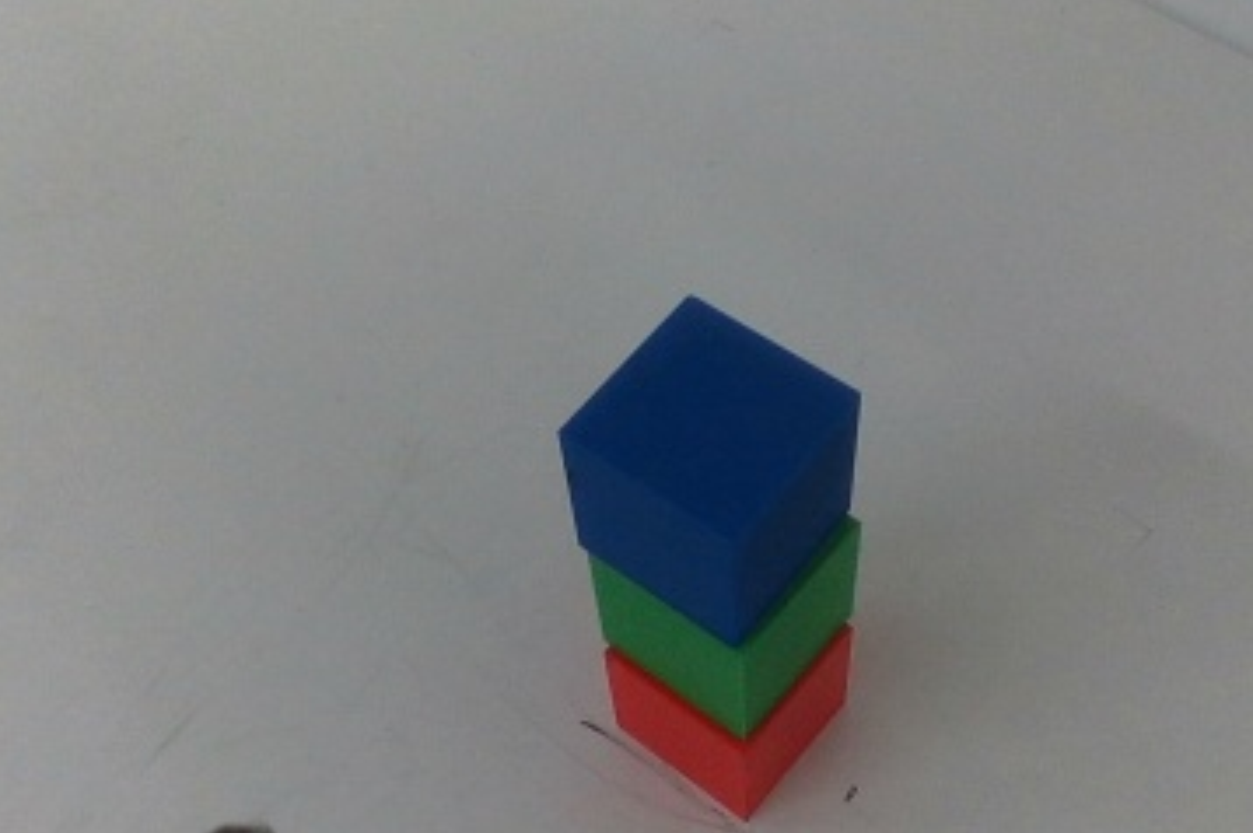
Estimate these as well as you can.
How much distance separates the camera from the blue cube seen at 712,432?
35.0 centimetres

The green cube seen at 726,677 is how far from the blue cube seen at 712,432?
7.3 centimetres

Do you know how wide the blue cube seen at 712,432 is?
6.4 centimetres

